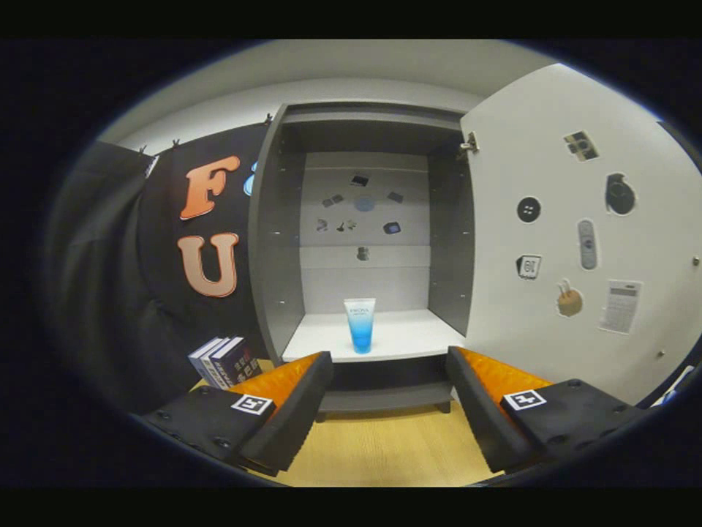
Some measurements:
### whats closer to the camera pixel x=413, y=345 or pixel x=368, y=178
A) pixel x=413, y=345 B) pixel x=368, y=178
A

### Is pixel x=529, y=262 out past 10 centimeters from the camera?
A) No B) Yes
B

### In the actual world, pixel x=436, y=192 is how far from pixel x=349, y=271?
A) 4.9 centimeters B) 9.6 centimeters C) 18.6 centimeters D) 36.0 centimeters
D

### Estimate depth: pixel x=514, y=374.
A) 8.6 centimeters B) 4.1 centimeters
A

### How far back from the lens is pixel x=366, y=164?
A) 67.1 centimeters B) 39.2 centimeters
A

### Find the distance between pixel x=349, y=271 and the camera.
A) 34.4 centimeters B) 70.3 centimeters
B

